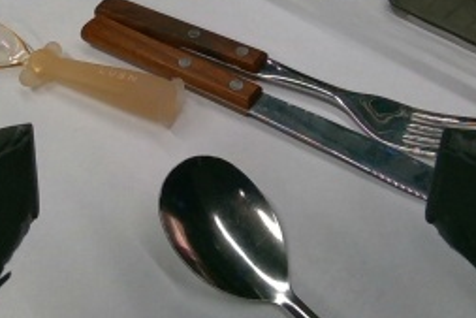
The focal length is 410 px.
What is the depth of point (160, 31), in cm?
20.0
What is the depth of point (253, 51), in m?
0.185
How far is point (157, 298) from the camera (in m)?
0.129
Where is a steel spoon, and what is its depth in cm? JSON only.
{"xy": [224, 236], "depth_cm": 12.7}
